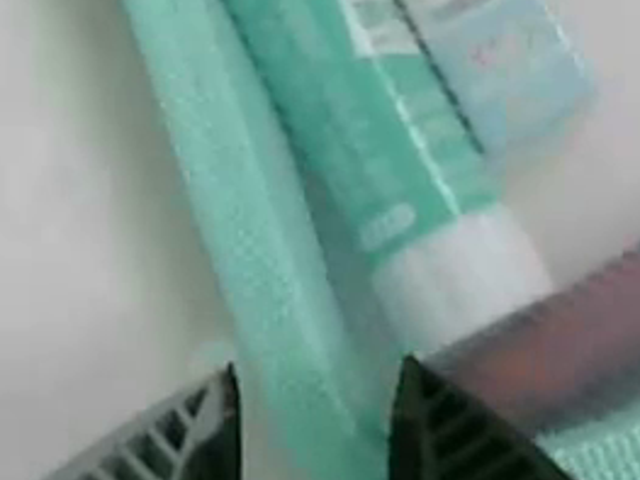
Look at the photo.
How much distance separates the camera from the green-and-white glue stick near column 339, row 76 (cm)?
Approximately 15.9 cm
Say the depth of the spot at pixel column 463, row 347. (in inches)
Approximately 5.8 in
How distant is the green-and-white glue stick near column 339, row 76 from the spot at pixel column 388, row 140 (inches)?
Approximately 0.5 in
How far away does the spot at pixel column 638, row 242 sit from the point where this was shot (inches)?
Approximately 6.4 in
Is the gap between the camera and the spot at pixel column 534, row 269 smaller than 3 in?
No
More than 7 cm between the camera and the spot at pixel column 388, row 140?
Yes
